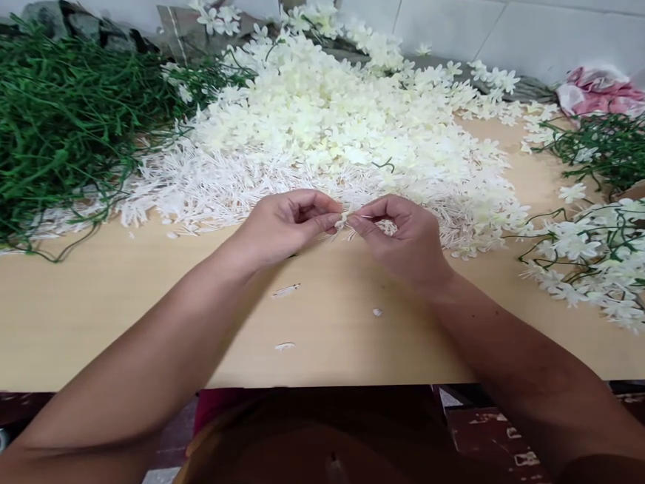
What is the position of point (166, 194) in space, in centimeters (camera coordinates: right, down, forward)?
(-18.4, -7.4, 29.7)

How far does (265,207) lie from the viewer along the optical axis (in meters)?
0.186

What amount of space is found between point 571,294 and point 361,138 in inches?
14.08

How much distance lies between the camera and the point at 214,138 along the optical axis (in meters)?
0.310

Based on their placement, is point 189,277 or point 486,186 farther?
point 486,186

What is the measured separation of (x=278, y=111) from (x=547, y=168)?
0.414 meters

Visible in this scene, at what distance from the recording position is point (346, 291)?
0.825 ft

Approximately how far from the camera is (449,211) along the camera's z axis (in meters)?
0.289

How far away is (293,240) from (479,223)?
0.779 ft

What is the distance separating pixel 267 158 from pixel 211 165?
69mm

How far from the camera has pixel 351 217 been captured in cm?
20.6

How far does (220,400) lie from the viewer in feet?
1.085

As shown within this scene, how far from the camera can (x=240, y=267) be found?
17.8cm

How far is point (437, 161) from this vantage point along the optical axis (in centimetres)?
29.6

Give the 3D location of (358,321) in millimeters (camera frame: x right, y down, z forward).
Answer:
(38, 110, 237)

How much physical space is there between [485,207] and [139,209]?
0.414m

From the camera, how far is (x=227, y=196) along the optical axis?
0.297 meters

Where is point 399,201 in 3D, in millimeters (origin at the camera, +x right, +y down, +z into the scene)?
(64, -44, 189)

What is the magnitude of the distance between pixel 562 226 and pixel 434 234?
229 mm

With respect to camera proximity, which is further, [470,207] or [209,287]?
[470,207]
